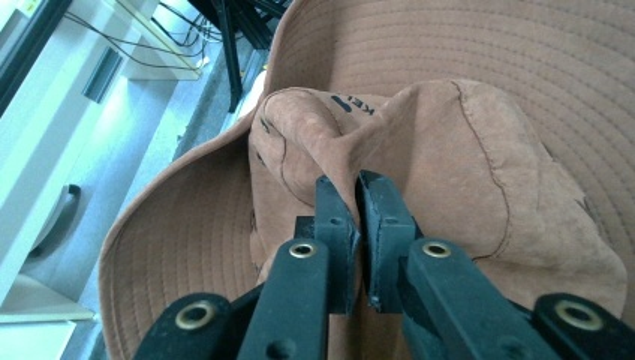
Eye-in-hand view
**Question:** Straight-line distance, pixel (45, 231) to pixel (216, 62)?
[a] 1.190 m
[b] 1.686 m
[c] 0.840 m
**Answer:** a

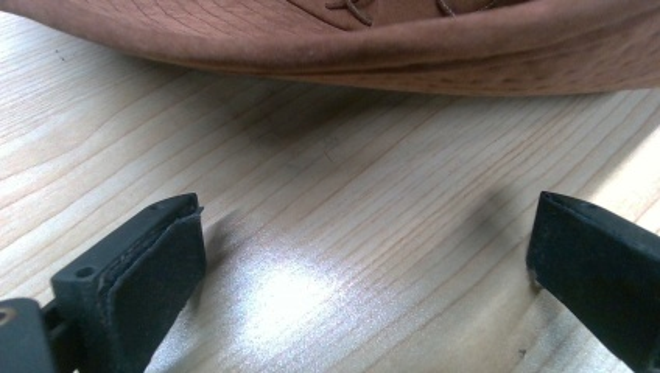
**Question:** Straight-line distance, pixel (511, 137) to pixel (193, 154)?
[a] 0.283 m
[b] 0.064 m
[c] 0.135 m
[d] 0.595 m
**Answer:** c

